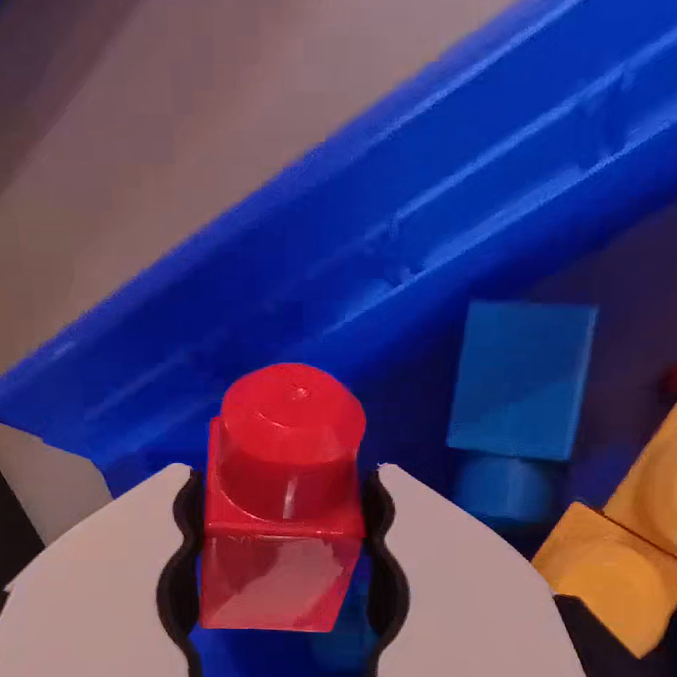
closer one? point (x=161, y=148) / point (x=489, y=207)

It's point (x=489, y=207).

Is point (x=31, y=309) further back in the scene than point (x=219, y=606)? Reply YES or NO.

YES

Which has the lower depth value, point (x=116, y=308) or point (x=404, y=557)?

Point (x=404, y=557) is nearer the lens.

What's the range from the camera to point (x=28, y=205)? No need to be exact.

28 cm from the camera.

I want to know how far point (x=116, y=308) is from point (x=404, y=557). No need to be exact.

Estimated: 8 cm.

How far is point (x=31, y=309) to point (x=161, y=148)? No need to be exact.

Roughly 8 cm.

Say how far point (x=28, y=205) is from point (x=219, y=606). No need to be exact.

They're about 21 cm apart.

